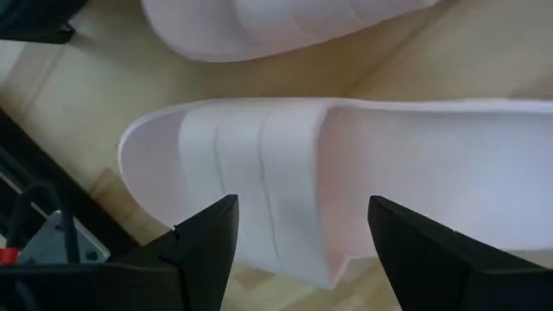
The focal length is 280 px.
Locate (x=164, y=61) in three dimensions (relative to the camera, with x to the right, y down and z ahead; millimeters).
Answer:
(-73, -61, 177)

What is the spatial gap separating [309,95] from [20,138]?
21.6cm

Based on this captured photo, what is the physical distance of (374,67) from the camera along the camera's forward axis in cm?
15.9

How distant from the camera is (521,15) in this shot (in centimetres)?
14.1

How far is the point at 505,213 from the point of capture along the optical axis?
160 millimetres

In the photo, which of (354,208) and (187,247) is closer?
(187,247)

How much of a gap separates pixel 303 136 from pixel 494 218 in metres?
0.131

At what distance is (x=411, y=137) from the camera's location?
0.158m

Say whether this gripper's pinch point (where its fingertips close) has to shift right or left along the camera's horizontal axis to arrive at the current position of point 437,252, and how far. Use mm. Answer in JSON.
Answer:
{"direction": "right", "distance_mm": 28}

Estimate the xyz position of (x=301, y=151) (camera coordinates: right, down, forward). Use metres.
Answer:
(0.010, -0.003, 0.118)

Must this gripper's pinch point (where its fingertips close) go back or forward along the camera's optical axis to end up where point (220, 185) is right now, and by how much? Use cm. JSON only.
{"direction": "forward", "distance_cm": 3.0}

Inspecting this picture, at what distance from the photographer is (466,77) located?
15.3 cm

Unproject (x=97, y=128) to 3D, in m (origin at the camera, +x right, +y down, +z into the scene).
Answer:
(-0.131, -0.022, 0.200)

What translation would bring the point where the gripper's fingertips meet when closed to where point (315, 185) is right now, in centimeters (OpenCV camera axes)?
(0.6, -0.7, 1.1)

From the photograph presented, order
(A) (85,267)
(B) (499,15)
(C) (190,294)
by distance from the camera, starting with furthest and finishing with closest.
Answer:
(B) (499,15), (C) (190,294), (A) (85,267)

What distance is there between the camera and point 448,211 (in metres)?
0.165

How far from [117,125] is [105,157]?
2.9cm

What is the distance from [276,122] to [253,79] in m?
0.059

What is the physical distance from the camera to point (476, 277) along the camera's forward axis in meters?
0.055

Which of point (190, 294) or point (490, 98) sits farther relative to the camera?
point (490, 98)

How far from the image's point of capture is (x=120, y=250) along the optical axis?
0.212m

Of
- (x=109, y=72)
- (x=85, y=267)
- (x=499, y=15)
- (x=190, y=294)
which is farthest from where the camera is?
(x=109, y=72)

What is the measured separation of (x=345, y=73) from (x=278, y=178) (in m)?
0.079

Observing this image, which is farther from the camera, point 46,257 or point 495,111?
point 46,257

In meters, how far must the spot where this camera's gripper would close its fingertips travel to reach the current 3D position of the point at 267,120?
0.043

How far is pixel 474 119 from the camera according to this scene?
0.151 m

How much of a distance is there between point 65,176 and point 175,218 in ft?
0.350
